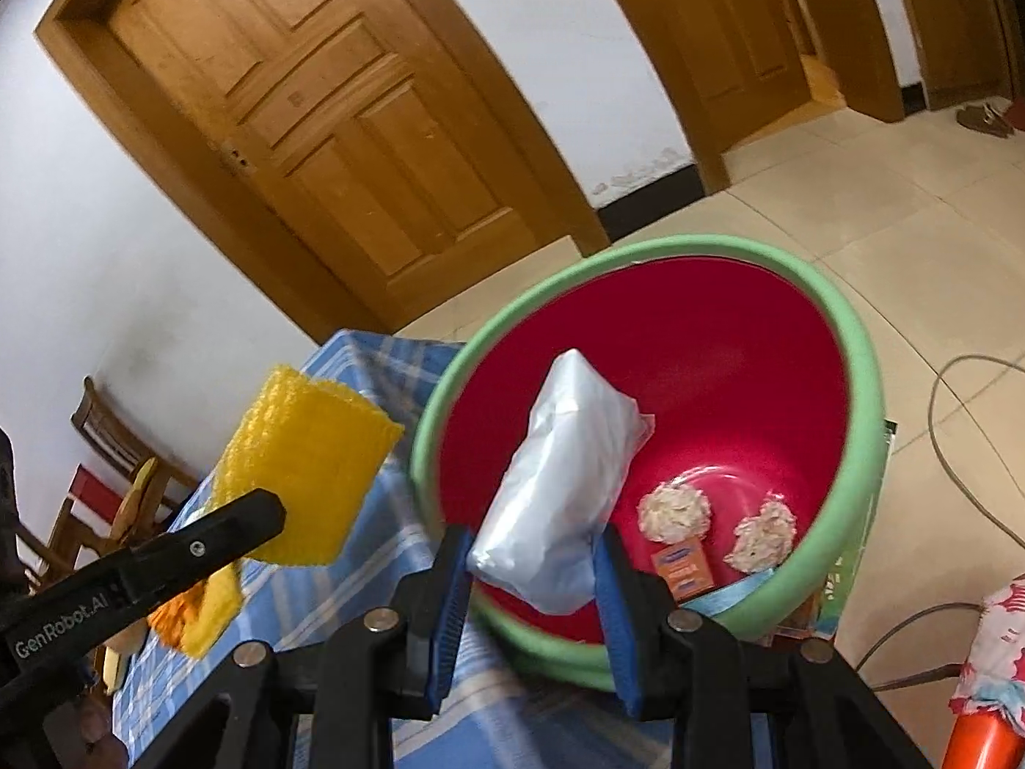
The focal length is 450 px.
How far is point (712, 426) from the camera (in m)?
0.367
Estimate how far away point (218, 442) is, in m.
1.622
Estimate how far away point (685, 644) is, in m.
0.070
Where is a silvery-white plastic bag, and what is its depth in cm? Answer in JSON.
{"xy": [563, 480], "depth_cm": 11.2}
